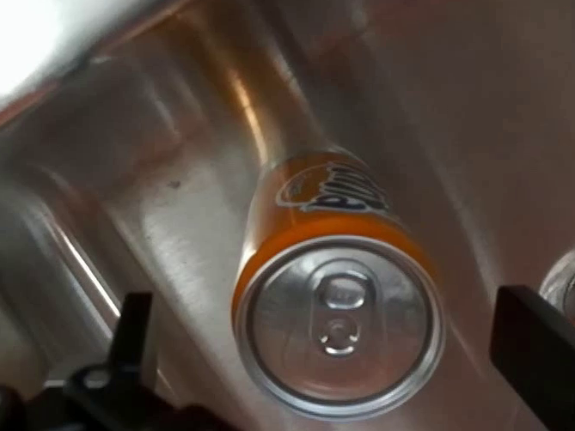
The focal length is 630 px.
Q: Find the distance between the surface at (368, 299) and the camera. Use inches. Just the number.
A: 6.4
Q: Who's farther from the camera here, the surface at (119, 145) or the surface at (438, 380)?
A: surface at (438, 380)
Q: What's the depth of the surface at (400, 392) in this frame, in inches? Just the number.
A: 6.7
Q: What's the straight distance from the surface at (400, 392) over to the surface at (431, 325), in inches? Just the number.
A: 0.8
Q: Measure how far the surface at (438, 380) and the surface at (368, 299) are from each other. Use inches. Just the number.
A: 5.7
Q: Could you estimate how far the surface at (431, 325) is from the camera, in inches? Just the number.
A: 6.5
